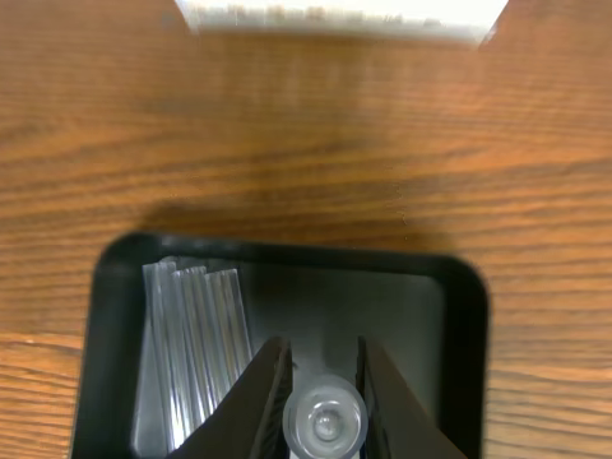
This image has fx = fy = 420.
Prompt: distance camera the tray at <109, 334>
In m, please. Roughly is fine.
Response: 0.21 m

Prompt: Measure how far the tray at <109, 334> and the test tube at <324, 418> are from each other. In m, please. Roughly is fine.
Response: 0.17 m

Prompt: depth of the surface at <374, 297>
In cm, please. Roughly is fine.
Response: 23 cm

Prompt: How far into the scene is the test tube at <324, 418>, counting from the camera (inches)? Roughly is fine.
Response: 3 in

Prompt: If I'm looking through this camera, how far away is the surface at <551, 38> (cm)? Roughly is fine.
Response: 24 cm

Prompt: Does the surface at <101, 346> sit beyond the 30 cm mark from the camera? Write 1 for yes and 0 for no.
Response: 0

